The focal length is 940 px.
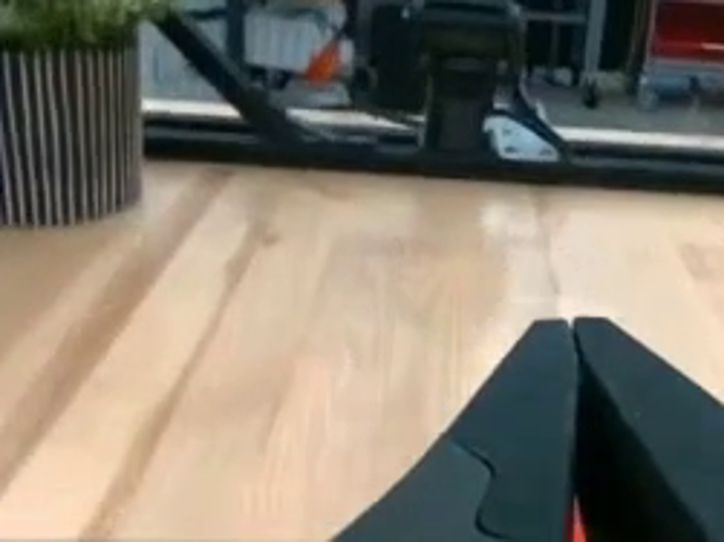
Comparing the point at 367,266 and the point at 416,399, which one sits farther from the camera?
the point at 367,266

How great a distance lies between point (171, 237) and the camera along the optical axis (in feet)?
2.028

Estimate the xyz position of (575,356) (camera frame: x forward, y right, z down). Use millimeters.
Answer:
(91, 21, 8)

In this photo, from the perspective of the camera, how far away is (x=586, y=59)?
13.834ft

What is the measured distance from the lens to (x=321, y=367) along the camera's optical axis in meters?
0.473

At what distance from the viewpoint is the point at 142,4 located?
1.935 feet

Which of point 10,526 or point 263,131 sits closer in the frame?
point 10,526

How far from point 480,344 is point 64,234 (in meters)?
0.284

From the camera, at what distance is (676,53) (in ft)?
13.865

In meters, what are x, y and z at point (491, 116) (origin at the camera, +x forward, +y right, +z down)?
(0.758, 0.109, -0.129)

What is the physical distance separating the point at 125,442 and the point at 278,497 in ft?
0.249

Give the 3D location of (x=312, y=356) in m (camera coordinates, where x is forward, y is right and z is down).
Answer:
(0.485, -0.023, 0.042)

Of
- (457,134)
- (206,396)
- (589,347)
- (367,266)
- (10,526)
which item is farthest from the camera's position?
(457,134)

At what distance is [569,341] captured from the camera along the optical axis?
9.5 cm

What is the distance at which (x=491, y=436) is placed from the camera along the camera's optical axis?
0.242 feet

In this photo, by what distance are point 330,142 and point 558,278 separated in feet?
0.811

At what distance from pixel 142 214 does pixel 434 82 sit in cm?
24.5

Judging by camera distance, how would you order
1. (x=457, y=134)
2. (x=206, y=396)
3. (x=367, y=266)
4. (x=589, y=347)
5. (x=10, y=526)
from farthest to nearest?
1. (x=457, y=134)
2. (x=367, y=266)
3. (x=206, y=396)
4. (x=10, y=526)
5. (x=589, y=347)

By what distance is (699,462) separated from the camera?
0.068 meters

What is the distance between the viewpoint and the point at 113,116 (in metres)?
0.619

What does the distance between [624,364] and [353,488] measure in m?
0.312

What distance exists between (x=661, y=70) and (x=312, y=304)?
4136 mm

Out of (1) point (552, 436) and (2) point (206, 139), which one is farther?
(2) point (206, 139)
